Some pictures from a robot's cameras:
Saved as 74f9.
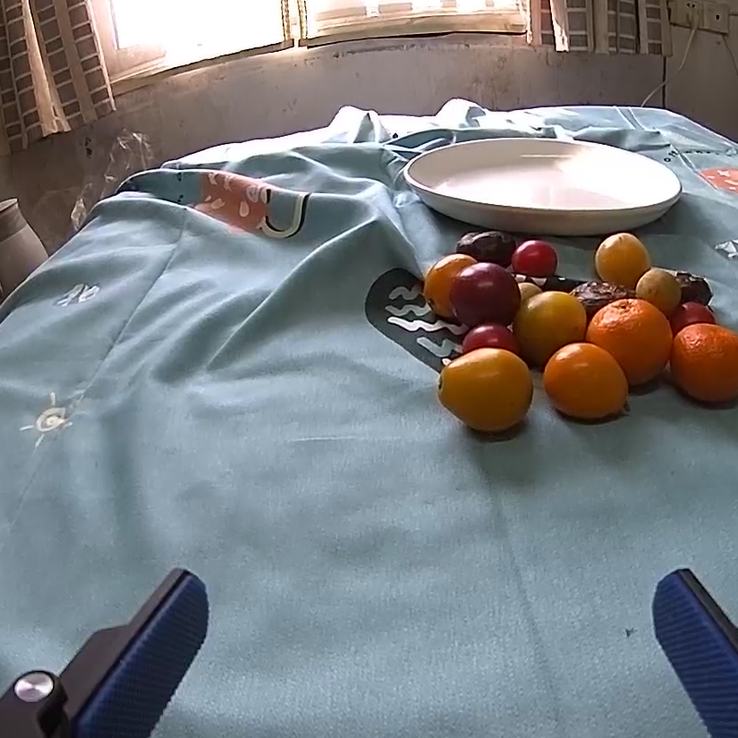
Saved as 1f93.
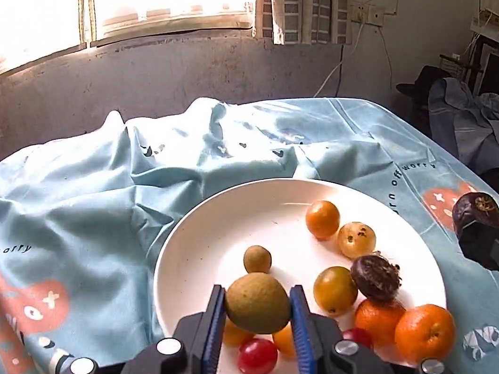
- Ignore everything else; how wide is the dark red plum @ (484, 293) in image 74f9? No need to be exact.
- ~39 millimeters
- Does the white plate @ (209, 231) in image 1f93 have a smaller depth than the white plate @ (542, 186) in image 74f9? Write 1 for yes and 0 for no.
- 1
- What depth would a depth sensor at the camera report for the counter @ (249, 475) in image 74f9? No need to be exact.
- ~242 millimeters
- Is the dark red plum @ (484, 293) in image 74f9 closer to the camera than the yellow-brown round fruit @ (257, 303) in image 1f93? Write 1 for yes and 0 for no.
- 0
